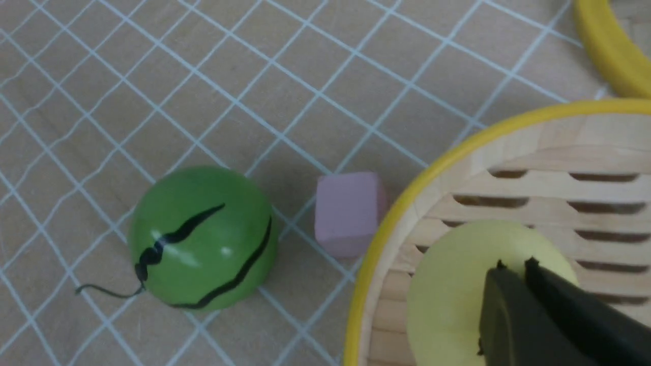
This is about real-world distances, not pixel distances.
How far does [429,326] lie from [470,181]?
132 mm

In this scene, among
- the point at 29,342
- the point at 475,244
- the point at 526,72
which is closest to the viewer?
the point at 475,244

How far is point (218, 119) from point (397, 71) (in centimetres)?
14.0

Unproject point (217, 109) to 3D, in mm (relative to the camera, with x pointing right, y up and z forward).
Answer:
(-91, 64, 359)

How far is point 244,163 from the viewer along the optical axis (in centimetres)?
33.3

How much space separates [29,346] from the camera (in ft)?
1.10

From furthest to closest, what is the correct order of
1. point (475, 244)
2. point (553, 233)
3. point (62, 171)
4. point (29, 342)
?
point (62, 171) > point (29, 342) > point (553, 233) > point (475, 244)

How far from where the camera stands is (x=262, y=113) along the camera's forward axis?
1.126ft

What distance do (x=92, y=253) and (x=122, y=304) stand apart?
0.175 feet

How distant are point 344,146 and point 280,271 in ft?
0.31

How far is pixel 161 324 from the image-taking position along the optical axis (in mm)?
306

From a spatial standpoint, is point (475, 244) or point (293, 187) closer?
point (475, 244)

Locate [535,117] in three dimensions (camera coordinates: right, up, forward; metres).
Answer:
(0.096, 0.035, 0.222)

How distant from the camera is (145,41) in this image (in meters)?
0.41

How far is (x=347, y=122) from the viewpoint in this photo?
318mm

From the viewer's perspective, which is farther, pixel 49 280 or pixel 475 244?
pixel 49 280

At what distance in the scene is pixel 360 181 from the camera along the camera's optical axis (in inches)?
10.43

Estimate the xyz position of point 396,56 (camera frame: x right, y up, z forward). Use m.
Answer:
(0.043, 0.095, 0.324)

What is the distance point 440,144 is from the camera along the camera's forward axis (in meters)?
0.29

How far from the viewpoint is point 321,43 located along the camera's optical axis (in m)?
0.35

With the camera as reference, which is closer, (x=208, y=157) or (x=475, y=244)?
(x=475, y=244)

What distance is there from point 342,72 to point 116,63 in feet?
0.71

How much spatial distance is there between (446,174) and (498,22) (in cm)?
13.8
